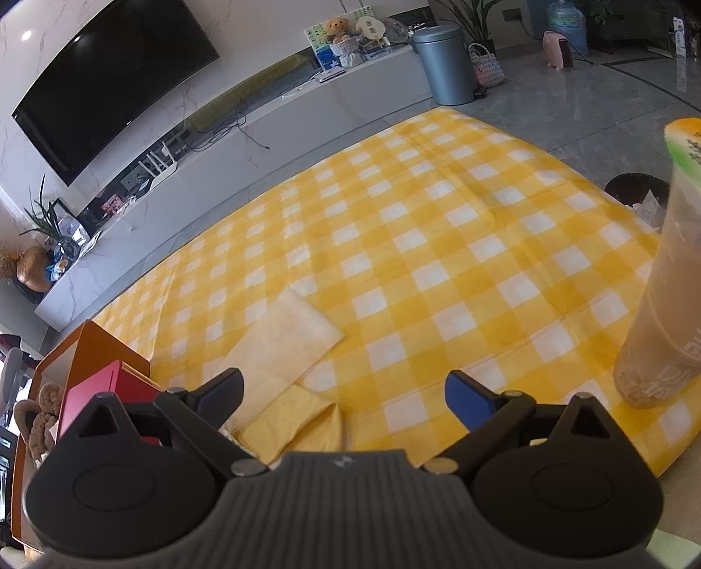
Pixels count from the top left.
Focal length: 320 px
What distance separates the surface at (276, 33) from the camera? Round it. Don't use digits.
=> One hundred twenty-one centimetres
Determine whether the surface at (417, 33) is positioned at a distance of less than 200 centimetres from the camera.
=> Yes
Work out which of the surface at (224, 167) and the surface at (276, 299) is closer to the camera.
=> The surface at (276, 299)
